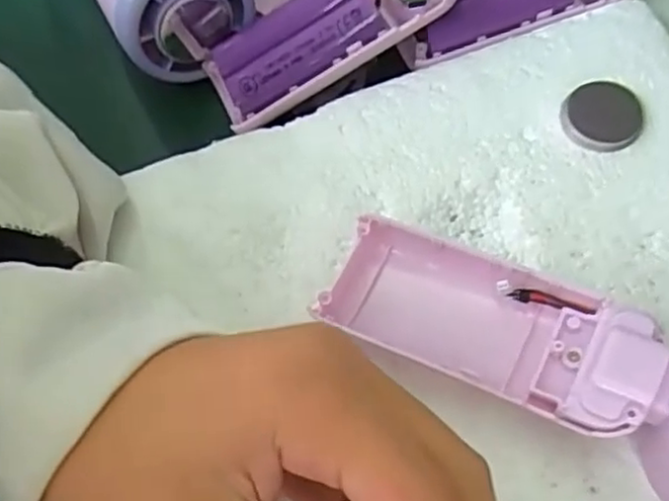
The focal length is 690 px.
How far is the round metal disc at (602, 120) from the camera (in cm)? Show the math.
Edge pixels: (560, 116), (645, 116)
True size ≈ 3.2 cm
Size in the image = 645 - 560 = 85 px
Depth = focal length × true size / size in the image = 690 × 3.2 / 85 = 26.0 cm
